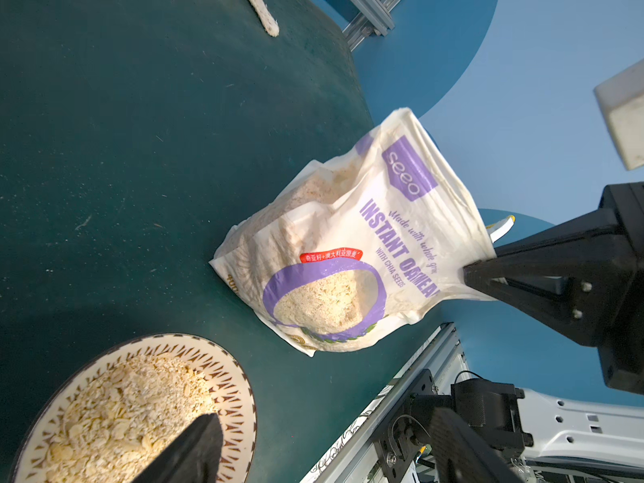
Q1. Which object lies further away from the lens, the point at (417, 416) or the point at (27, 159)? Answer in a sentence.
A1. I think the point at (417, 416).

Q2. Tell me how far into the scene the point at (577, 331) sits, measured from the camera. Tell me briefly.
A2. 6.0 inches.

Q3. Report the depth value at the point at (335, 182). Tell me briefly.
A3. 6.7 inches or so.

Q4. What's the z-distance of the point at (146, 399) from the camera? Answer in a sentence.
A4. The camera is 5.7 inches from the point at (146, 399).

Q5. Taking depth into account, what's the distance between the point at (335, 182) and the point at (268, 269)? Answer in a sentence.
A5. I get 2.9 inches.

